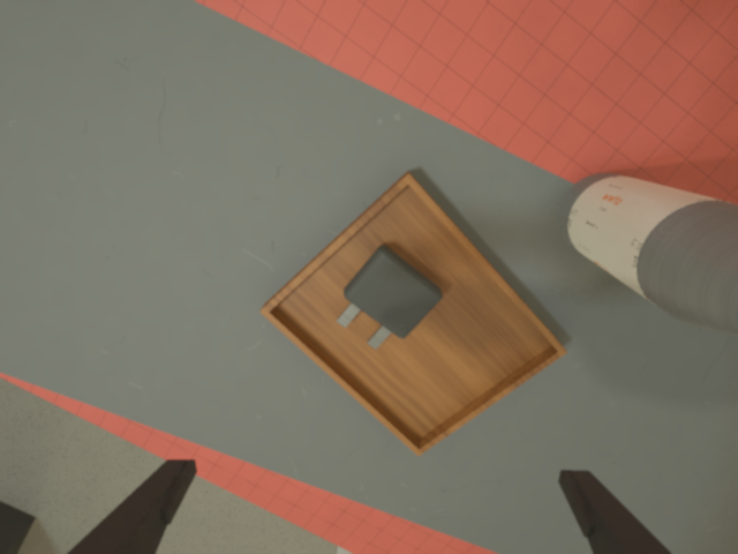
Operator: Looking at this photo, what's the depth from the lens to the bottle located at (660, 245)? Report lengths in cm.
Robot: roughly 15 cm
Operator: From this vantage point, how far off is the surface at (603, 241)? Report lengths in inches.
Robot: roughly 7 in
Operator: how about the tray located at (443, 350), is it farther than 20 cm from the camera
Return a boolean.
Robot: true
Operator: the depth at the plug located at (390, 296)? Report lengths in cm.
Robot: roughly 23 cm
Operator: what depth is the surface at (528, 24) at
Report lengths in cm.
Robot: roughly 20 cm
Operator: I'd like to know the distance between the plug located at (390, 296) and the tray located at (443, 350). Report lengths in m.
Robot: roughly 0.05 m
